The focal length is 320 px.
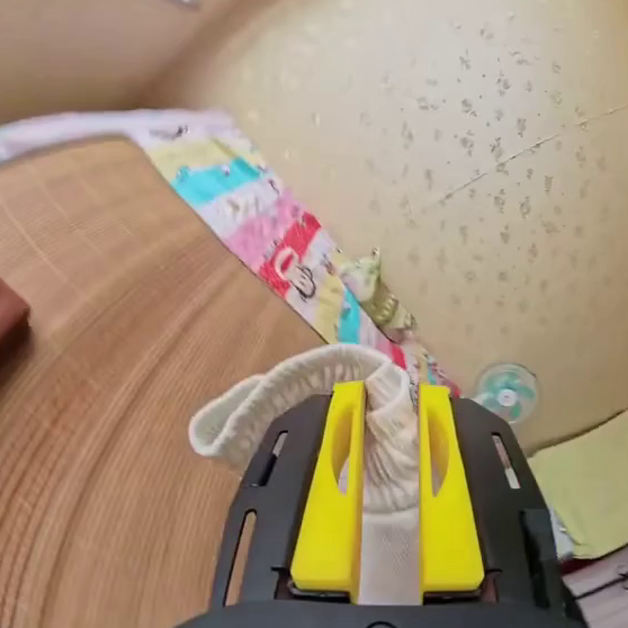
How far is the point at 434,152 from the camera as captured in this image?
1419mm

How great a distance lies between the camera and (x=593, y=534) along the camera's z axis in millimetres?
1237

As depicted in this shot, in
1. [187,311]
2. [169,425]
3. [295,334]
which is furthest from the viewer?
[295,334]

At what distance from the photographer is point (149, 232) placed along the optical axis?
0.715 metres

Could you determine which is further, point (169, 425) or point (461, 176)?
point (461, 176)

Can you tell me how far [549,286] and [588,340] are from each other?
0.551m

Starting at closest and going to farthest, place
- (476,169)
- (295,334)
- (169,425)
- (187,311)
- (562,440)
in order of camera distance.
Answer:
(169,425), (187,311), (295,334), (476,169), (562,440)

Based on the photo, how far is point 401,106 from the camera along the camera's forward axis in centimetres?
135.7

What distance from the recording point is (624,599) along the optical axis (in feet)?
2.672

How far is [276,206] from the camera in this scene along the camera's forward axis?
4.517 ft

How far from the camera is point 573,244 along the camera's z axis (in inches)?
55.51

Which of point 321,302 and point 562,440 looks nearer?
point 321,302

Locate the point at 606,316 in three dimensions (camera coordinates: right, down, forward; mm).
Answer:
(1862, -98, 1511)

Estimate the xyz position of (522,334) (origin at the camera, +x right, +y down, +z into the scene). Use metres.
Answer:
(1.297, 0.079, 1.721)

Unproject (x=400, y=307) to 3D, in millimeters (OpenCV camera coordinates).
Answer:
(443, -40, 1634)

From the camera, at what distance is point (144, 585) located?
0.929 ft

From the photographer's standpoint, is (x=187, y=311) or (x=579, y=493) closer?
(x=187, y=311)

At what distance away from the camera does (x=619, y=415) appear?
5.613ft

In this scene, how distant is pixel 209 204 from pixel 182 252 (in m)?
0.298

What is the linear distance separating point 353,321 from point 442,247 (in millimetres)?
693

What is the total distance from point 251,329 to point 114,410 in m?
0.412

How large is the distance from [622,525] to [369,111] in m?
3.009

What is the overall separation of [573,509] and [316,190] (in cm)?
272.0
